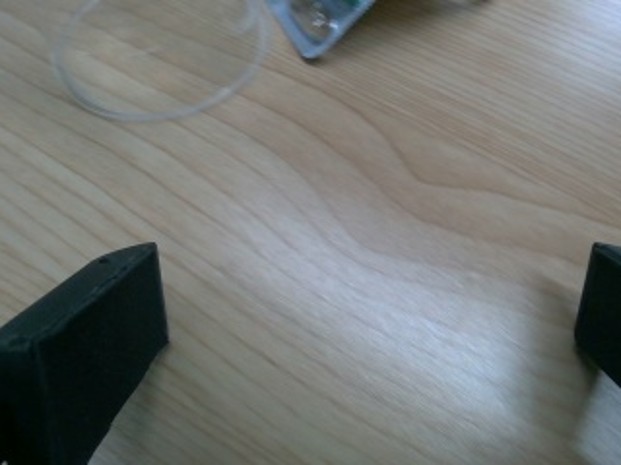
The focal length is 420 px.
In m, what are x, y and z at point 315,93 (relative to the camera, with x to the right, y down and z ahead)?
(0.002, -0.042, 0.127)

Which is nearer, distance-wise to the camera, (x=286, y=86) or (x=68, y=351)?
(x=68, y=351)

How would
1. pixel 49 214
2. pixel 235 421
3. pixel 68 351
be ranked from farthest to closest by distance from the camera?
pixel 49 214 → pixel 235 421 → pixel 68 351

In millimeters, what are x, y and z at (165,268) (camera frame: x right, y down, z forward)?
(-36, 9, 108)

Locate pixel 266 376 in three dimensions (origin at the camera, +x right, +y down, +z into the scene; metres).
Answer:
(-0.010, 0.033, 0.096)

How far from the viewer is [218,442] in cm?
9.1

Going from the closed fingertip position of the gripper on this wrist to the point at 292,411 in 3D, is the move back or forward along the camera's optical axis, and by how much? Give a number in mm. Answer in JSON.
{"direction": "back", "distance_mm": 19}

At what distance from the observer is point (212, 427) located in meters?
0.093

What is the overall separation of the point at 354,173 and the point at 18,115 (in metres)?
0.103

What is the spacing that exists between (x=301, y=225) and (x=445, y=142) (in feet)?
0.155

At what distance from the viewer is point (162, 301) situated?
8.6cm

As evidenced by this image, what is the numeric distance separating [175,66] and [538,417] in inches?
5.46

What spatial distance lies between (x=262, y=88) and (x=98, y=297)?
3.34 inches

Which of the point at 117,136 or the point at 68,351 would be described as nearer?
the point at 68,351

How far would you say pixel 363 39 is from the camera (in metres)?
0.135

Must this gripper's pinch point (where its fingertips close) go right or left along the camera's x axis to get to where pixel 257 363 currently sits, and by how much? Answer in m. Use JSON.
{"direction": "left", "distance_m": 0.027}

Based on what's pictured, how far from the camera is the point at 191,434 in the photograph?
3.63 inches

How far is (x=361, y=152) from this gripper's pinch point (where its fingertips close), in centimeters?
3.0

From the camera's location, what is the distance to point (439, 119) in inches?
4.74

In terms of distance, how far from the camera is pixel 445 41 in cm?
13.3

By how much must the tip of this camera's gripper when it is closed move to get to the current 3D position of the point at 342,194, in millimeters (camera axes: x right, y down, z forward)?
(-6, -17, 1)

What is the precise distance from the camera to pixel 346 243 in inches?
4.23

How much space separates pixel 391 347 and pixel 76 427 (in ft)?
0.205

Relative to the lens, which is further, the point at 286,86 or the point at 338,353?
the point at 286,86

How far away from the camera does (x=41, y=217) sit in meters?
0.116

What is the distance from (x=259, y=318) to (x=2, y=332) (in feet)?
0.174

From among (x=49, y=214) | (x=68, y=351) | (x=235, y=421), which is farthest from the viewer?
(x=49, y=214)
